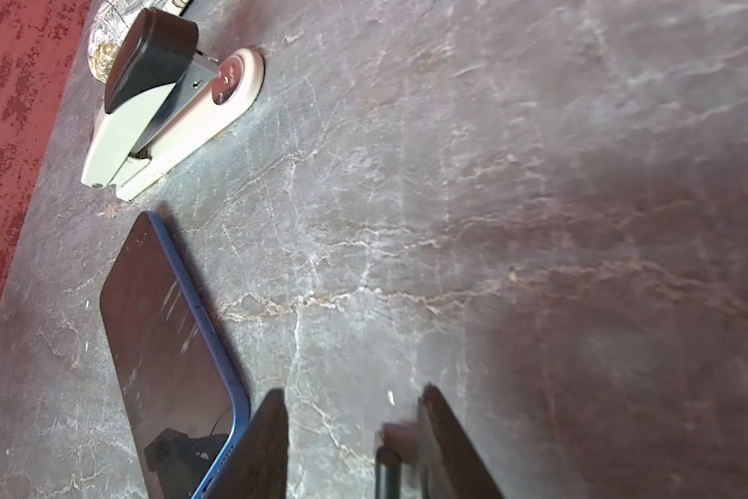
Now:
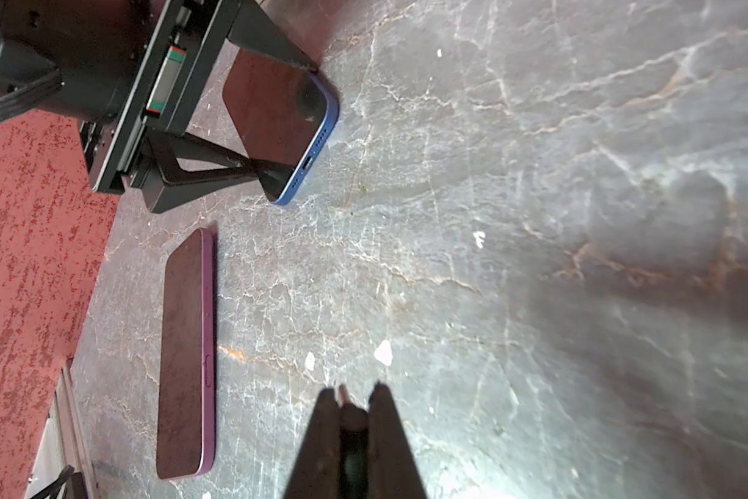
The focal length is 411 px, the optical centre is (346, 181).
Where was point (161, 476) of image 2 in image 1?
out of view
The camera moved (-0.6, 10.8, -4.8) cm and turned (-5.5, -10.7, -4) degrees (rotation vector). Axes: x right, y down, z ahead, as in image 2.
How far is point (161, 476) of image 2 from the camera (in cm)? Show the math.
In image 1: out of view, so can't triangulate
Depth ≈ 27.0 cm
